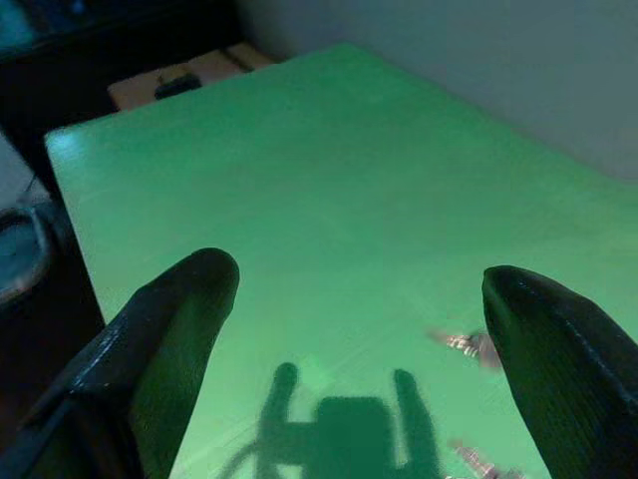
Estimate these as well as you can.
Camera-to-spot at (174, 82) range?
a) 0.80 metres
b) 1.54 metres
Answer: a
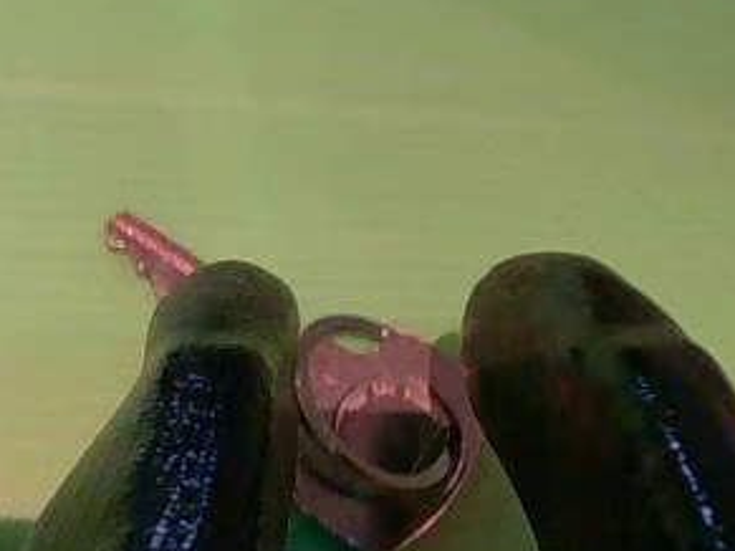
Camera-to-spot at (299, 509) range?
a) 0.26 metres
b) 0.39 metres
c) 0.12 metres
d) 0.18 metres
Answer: c
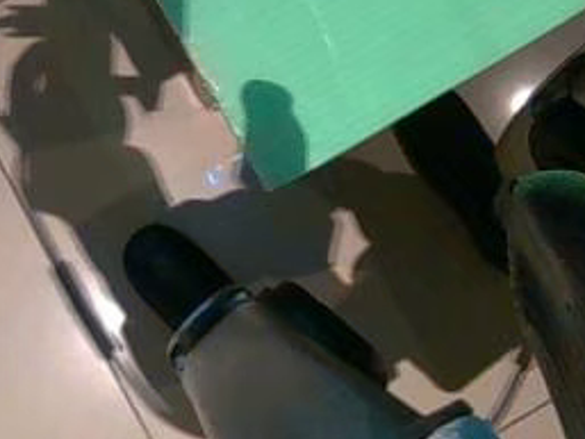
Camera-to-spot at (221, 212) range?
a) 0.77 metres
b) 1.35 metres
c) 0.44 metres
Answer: a
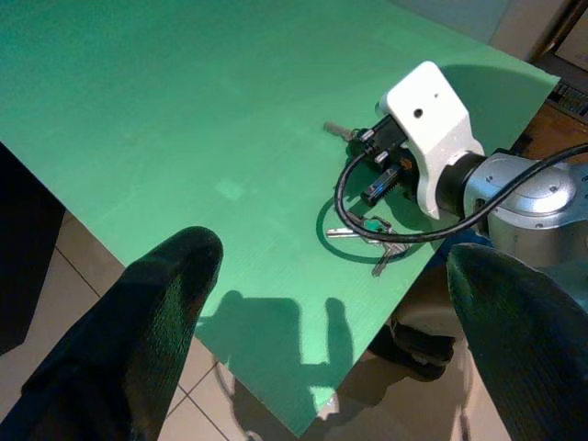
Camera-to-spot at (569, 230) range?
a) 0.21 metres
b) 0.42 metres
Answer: a
